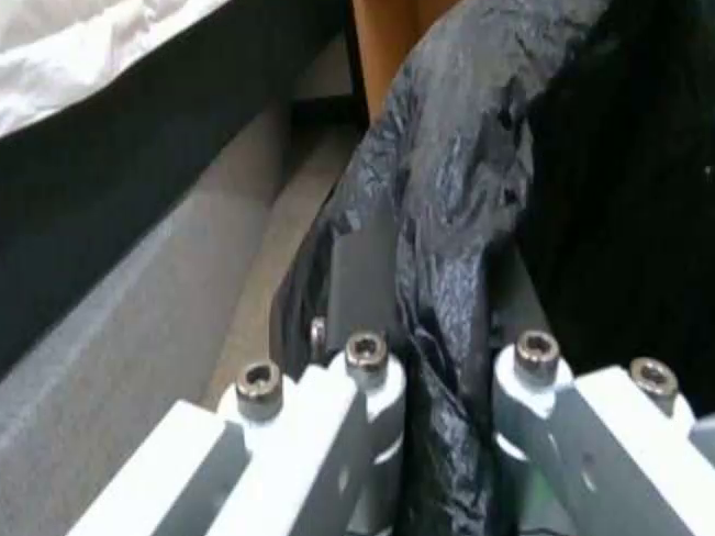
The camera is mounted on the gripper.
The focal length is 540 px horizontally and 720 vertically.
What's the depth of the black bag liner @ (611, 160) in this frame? approx. 17.6 cm
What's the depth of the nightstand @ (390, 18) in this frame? approx. 85.7 cm
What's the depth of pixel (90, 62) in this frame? approx. 38.1 cm
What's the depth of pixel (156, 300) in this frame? approx. 49.4 cm
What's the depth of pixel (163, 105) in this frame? approx. 50.1 cm
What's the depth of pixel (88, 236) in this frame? approx. 43.1 cm
